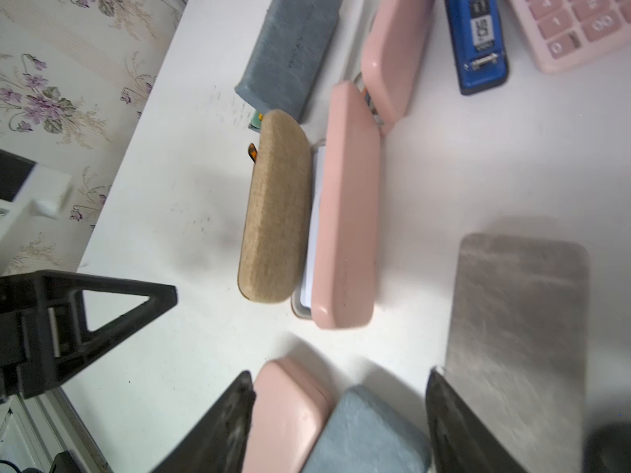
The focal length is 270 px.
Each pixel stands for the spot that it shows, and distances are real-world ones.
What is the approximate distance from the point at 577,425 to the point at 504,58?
0.23m

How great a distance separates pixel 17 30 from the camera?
0.43 meters

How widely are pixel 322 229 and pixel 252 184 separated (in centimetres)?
8.4

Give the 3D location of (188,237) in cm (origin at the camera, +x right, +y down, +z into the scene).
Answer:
(-16.6, 0.1, 35.9)

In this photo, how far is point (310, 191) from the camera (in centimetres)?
25.7

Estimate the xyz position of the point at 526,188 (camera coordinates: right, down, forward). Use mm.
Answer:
(153, -32, 183)

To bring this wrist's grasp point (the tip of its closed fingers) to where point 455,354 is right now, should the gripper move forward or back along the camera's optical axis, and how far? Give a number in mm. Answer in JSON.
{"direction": "forward", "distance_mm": 59}

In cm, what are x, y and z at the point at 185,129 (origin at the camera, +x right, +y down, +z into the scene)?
(-20.0, -15.6, 42.4)

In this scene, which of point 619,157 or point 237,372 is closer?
point 619,157

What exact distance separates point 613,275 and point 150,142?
59.5cm

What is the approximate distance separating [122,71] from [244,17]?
28.5 cm

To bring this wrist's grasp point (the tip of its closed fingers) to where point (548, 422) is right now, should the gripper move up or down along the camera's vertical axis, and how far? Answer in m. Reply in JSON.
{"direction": "down", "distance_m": 0.038}

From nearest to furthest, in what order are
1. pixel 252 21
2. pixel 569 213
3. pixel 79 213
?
pixel 569 213 < pixel 252 21 < pixel 79 213

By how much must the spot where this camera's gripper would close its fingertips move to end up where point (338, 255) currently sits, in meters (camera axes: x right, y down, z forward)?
(0.008, -0.039, 0.068)

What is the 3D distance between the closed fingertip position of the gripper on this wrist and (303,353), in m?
0.15

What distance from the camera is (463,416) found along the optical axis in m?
0.07

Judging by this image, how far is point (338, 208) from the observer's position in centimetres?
16.8

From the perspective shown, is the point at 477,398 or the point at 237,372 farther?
the point at 237,372

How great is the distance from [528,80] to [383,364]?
0.777ft

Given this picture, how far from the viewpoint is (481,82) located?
20.5 cm

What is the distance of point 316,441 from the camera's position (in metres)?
0.19

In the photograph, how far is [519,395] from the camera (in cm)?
13.6

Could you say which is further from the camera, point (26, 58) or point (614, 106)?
point (26, 58)

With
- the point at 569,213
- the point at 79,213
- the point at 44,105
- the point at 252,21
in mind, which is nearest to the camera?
the point at 569,213

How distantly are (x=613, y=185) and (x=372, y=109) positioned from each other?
0.18 m

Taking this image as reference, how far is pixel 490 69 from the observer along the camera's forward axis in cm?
20.0

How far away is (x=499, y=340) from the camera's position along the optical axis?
145 mm
